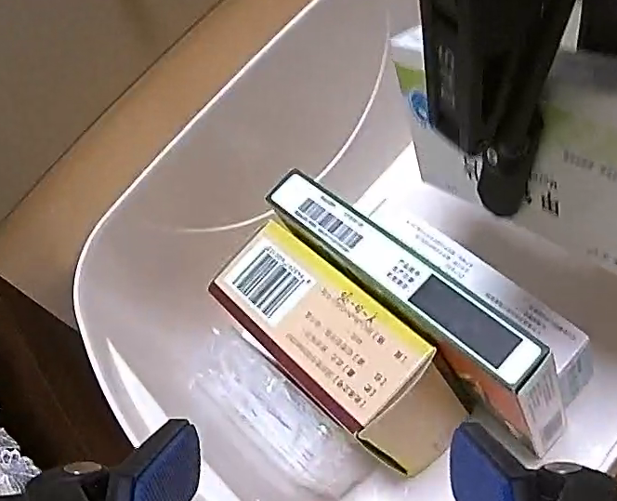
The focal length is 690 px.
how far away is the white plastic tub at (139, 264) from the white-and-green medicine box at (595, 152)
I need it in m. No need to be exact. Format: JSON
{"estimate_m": 0.21}

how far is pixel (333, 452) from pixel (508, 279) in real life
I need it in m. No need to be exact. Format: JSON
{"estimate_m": 0.11}

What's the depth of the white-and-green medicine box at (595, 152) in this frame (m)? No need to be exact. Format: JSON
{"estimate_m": 0.20}

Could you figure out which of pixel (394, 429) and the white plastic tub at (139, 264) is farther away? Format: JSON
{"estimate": "white plastic tub at (139, 264)"}

